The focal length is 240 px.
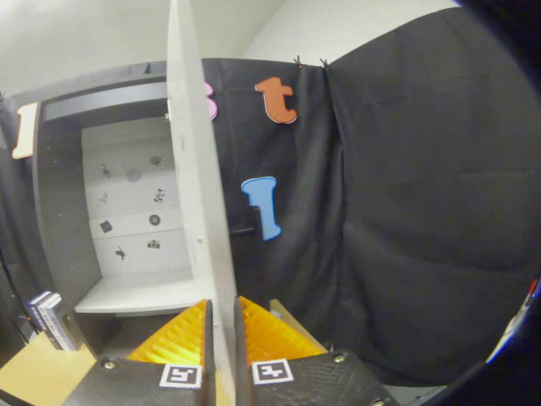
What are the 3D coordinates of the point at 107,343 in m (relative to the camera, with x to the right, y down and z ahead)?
(-0.461, 0.498, 0.466)

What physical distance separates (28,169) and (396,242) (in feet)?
4.860

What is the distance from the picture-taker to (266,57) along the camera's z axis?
1497mm

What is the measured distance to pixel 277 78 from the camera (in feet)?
3.073

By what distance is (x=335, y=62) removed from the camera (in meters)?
0.948

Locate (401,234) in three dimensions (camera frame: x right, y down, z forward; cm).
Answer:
(52.4, 13.4, 83.5)

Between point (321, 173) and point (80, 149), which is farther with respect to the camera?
point (321, 173)

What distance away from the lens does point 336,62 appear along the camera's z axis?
93.8 cm

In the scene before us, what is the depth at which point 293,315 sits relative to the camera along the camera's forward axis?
106.2 centimetres

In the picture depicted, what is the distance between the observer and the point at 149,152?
719 millimetres

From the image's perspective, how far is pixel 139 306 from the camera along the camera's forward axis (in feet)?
1.467

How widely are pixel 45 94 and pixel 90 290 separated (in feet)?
3.050

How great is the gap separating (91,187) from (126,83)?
0.434 metres

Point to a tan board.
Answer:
(41, 372)

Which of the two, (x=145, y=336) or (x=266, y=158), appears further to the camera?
(x=266, y=158)

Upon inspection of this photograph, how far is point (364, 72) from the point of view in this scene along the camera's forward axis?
83.4 centimetres

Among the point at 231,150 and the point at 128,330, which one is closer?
the point at 128,330

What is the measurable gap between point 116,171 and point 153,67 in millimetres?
547
